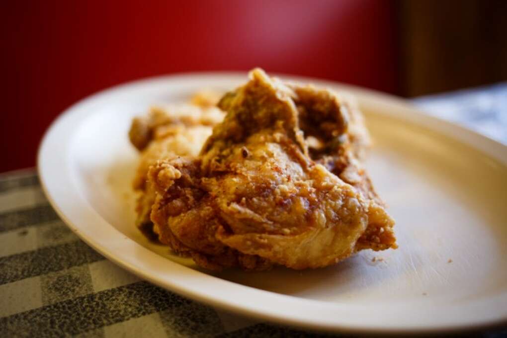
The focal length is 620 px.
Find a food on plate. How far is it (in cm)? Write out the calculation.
Position in the image: (266, 182)
Opposite edges: (136, 184), (370, 180)
Size in the image = sqrt((370 - 136)^2 + (184 - 180)^2) = 234 px
Real size ≈ 11.5 cm
Distance from the camera = focal length * real size / size in the image = 620 * 11.5 / 234 = 30.5 cm
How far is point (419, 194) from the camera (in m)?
0.39
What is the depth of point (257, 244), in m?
0.28
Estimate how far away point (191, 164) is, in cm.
31.7
